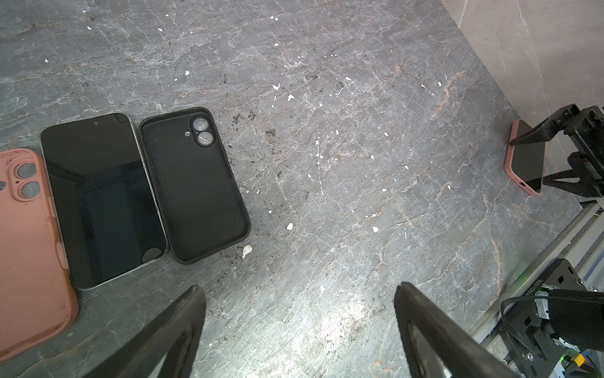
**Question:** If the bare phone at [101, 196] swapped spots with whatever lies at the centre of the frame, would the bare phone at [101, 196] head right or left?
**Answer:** right

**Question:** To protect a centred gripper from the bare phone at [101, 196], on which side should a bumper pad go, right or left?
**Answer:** left

